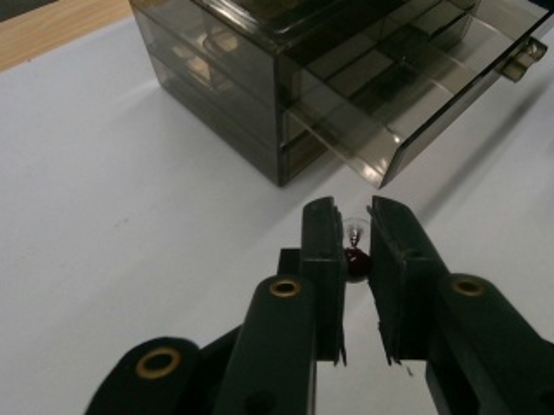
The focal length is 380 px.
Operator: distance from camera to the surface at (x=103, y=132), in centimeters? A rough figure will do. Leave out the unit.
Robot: 27
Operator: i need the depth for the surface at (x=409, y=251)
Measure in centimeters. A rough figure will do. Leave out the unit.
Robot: 7
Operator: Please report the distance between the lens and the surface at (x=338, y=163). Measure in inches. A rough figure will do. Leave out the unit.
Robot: 10
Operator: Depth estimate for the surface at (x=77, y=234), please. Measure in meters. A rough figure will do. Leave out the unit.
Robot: 0.23
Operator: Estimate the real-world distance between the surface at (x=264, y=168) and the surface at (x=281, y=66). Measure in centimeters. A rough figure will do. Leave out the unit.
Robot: 9
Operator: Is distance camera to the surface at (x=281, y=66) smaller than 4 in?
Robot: nope
